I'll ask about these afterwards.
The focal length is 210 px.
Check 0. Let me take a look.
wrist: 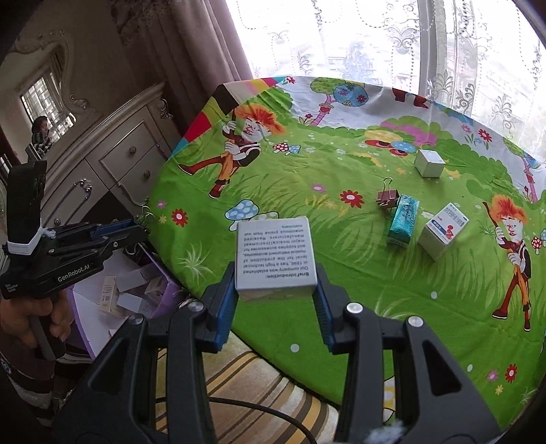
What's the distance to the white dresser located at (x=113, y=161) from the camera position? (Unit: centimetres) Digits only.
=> 51.5
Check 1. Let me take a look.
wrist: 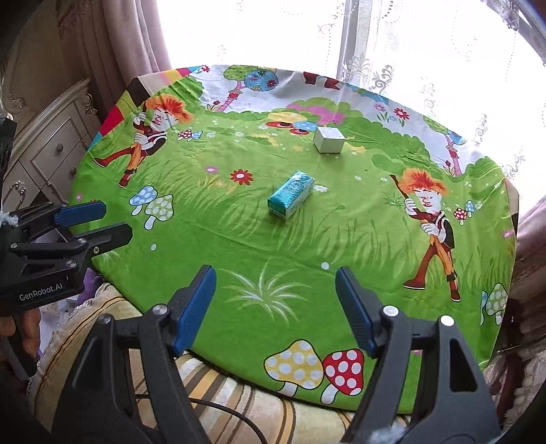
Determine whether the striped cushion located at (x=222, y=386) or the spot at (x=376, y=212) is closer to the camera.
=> striped cushion located at (x=222, y=386)
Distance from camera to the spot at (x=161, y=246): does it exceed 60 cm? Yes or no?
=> No
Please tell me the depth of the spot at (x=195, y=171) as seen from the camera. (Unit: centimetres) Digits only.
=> 34.0
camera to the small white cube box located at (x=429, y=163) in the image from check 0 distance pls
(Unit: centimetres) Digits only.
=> 28.2
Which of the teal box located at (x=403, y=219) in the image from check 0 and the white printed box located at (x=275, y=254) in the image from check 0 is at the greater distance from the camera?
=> teal box
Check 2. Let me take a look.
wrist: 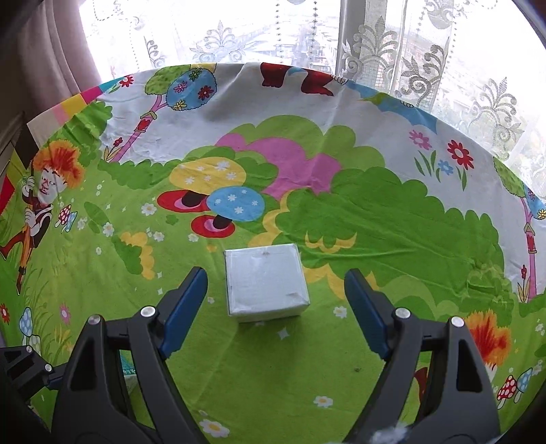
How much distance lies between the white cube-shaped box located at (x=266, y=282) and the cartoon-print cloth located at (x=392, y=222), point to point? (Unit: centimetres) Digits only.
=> 12.2
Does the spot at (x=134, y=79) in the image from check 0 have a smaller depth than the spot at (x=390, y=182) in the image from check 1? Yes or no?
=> No
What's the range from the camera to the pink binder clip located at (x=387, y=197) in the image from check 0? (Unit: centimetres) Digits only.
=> 27.1
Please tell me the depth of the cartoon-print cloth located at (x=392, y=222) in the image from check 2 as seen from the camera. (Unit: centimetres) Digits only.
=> 16.2
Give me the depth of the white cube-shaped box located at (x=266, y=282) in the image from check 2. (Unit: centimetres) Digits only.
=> 11.0
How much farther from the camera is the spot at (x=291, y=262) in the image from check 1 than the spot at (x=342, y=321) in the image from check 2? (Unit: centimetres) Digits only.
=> 12.5
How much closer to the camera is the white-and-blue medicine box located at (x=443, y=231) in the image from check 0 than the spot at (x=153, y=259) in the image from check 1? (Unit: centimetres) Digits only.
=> 4.7
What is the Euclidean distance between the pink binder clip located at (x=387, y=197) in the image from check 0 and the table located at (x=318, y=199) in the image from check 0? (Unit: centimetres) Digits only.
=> 10.6
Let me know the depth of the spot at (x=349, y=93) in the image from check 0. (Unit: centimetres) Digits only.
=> 49.4
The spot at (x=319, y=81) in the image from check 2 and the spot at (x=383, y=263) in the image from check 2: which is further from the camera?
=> spot at (x=319, y=81) in the image from check 2
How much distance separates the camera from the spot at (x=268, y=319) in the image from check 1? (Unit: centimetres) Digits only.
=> 21.0
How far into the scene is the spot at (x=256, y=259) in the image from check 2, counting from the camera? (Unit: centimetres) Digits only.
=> 11.7
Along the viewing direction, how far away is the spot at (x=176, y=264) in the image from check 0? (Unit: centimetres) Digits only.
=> 29.1
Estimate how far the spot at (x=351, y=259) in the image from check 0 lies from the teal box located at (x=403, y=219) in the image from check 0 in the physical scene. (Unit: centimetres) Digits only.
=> 8.7
